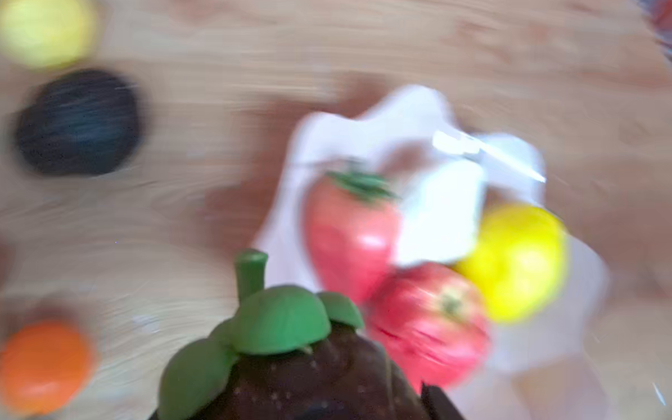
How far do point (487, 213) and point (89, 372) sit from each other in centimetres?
26.5

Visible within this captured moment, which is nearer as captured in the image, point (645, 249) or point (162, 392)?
point (162, 392)

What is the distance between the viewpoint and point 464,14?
1.468 feet

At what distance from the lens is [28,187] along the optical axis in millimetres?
226

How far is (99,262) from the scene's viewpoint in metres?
0.23

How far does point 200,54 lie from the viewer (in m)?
0.30

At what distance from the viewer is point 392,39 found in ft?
1.28

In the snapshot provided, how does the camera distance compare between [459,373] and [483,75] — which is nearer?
[459,373]

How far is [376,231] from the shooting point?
8.67 inches

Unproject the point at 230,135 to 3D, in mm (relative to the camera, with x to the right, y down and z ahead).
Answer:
(-83, -56, 290)

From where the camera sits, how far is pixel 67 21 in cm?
22.8

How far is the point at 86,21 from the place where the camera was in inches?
9.53

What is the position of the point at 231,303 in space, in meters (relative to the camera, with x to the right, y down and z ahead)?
(-0.071, 0.058, 0.254)

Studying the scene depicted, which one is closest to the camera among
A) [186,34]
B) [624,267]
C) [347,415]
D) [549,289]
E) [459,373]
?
[347,415]

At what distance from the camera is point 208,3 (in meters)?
0.32

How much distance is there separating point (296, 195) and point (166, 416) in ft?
0.56

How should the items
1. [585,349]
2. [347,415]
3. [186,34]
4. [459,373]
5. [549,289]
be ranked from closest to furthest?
[347,415], [459,373], [549,289], [186,34], [585,349]

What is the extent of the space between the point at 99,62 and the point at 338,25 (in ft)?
0.72

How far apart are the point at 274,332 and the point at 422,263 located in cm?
19.3

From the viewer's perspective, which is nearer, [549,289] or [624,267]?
[549,289]

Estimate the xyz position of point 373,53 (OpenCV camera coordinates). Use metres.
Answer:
(0.036, -0.147, 0.375)

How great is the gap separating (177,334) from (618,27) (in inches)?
26.98

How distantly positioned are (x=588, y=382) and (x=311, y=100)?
27.6cm
